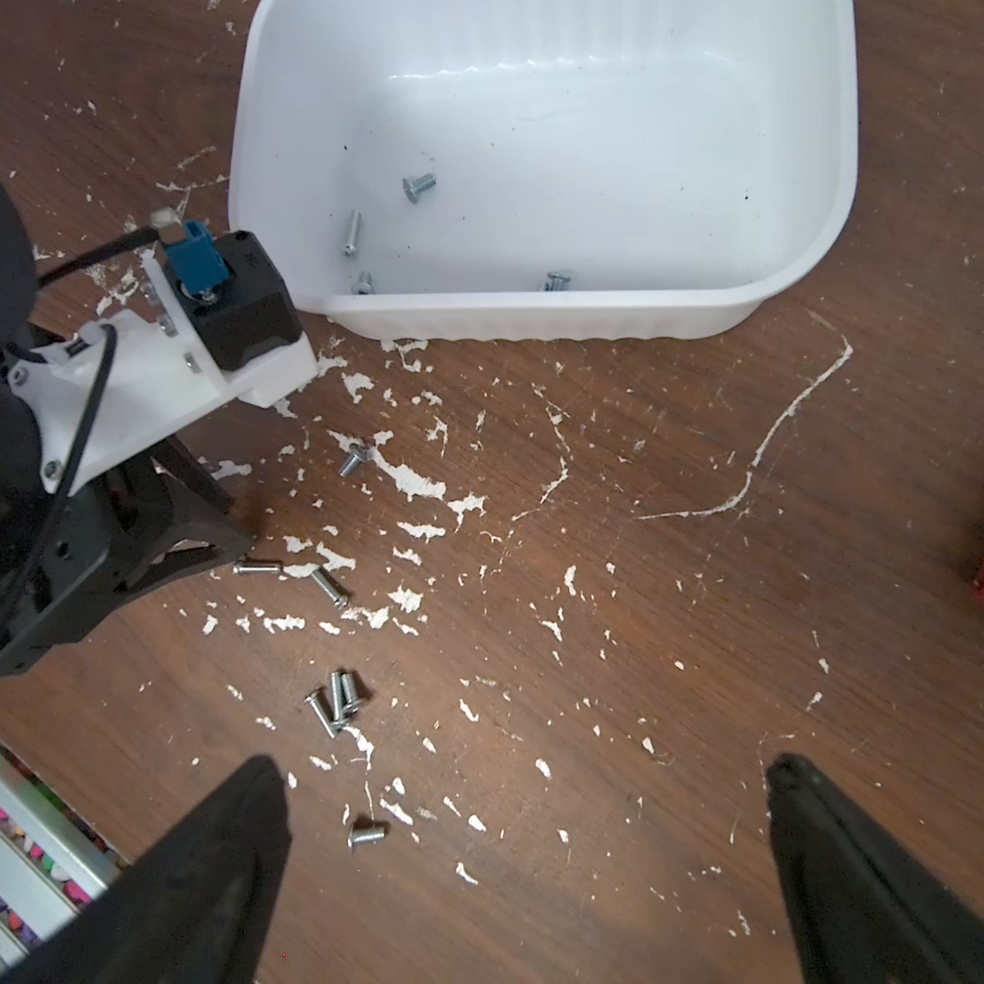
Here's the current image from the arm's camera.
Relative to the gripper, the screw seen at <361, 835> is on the left.
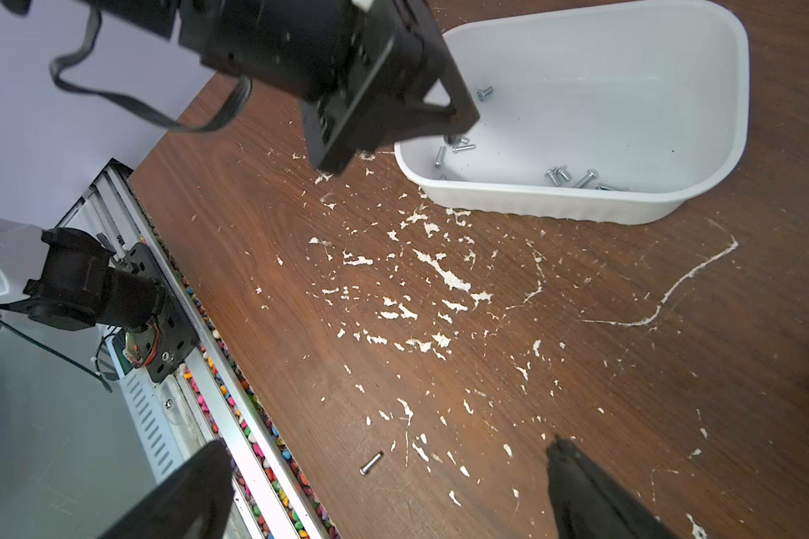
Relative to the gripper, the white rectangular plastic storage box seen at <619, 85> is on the right.
